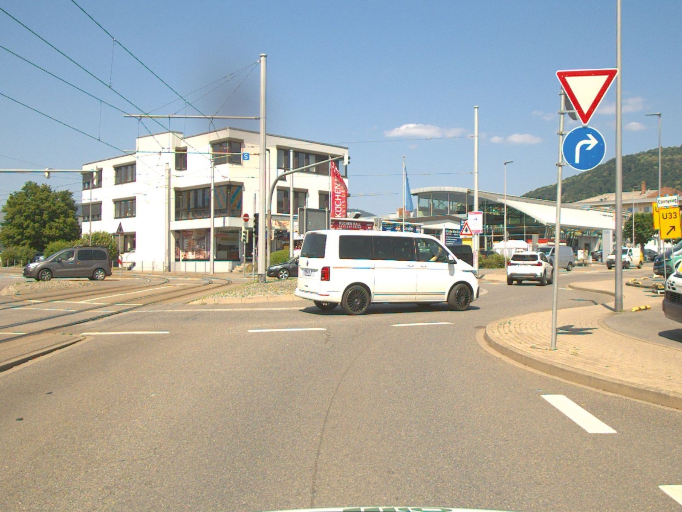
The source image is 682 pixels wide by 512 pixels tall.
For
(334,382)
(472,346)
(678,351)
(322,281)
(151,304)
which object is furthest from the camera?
(151,304)

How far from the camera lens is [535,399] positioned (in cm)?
714

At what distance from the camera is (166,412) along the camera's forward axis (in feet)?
21.9

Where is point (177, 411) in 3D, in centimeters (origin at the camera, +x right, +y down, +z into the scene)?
(-159, 144, 675)

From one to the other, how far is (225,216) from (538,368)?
191ft

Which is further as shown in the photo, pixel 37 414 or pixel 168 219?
pixel 168 219

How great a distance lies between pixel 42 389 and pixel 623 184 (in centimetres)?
1251

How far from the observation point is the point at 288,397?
24.1 ft

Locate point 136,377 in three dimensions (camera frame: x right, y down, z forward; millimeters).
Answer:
(-2492, 1412, 8482)

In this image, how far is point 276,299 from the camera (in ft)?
67.3

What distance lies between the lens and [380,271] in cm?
1660

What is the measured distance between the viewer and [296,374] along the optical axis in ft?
28.7

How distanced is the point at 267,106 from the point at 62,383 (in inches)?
965

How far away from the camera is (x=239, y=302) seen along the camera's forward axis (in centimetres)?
2020

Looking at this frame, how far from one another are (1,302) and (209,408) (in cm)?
1742

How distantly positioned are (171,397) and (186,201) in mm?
57561

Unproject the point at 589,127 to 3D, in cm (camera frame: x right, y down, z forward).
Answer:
(349, -171, 957)

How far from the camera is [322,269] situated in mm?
16046

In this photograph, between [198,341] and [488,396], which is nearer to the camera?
[488,396]

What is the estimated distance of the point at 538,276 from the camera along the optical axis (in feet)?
108

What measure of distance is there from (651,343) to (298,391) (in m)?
5.61

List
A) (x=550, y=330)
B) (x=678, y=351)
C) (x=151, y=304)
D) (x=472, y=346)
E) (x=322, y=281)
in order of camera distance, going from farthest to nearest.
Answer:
(x=151, y=304) → (x=322, y=281) → (x=550, y=330) → (x=472, y=346) → (x=678, y=351)

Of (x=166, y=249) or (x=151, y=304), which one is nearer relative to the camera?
(x=151, y=304)
